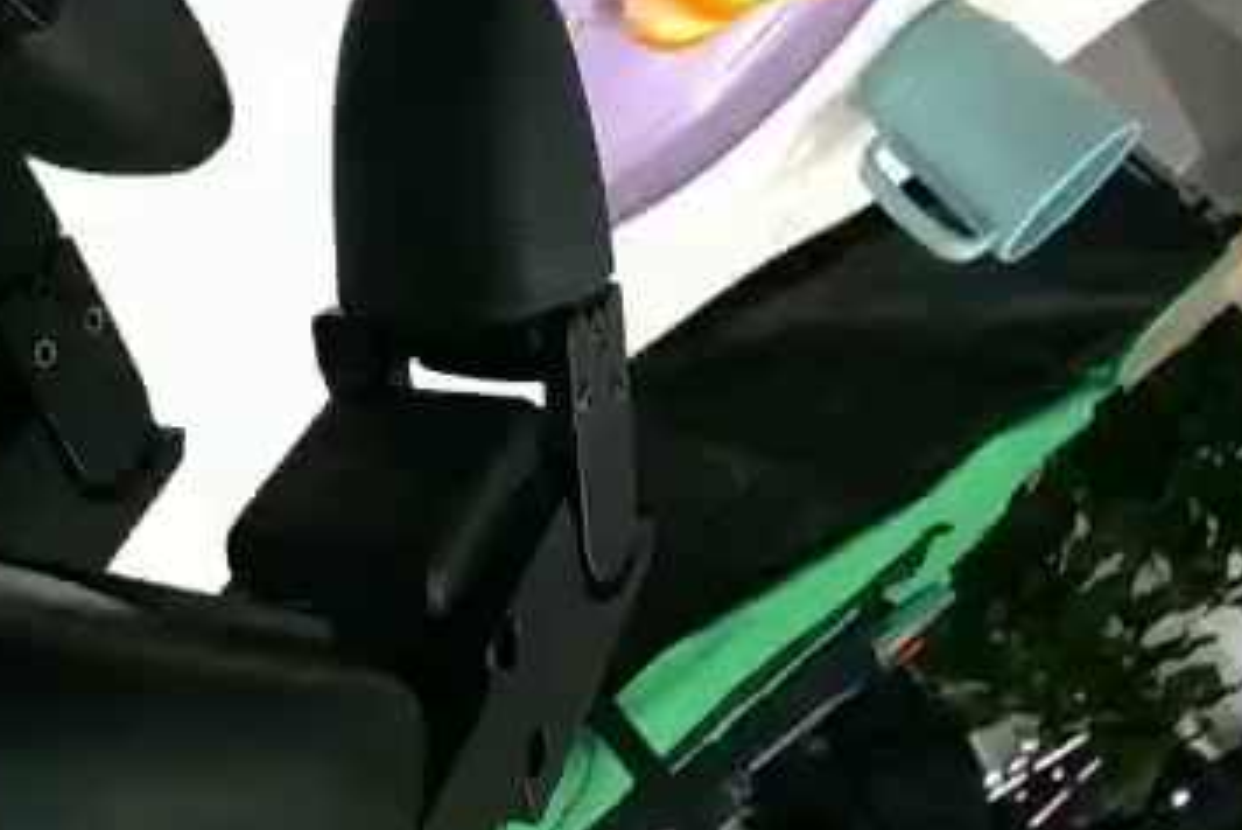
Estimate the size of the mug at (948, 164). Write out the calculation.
True span ≈ 9.2 cm
Endpoints: (894, 224), (1048, 56)
Apparent span = √((1048 − 894)² + (224 − 56)²) = 228 px
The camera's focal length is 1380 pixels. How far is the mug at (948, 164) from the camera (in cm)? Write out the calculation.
Depth = focal length × true span ÷ apparent span = 1380 × 9.2 ÷ 228 = 55.7 cm
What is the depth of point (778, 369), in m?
1.041
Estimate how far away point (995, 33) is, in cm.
57.7
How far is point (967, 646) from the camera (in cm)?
356.2
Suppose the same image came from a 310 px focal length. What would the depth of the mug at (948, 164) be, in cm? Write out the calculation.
Depth = focal length × true span ÷ apparent span = 310 × 9.2 ÷ 228 = 12.5 cm
